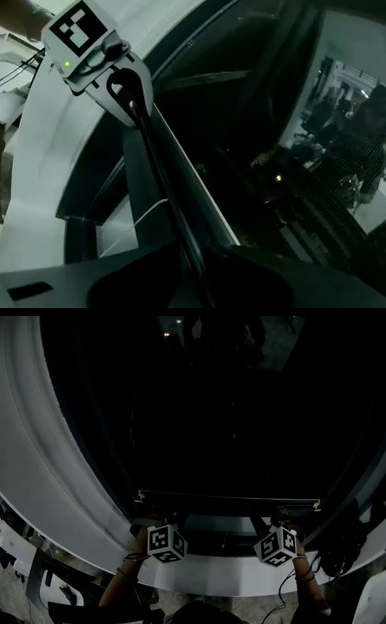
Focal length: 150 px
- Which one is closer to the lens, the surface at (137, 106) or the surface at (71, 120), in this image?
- The surface at (137, 106).
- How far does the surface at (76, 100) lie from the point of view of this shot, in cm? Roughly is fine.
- 36 cm.
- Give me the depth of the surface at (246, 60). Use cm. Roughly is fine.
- 43 cm.
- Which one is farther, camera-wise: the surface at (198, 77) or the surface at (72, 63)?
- The surface at (198, 77).
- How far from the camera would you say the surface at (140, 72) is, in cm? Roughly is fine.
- 22 cm.
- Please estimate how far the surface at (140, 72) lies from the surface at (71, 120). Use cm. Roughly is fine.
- 34 cm.
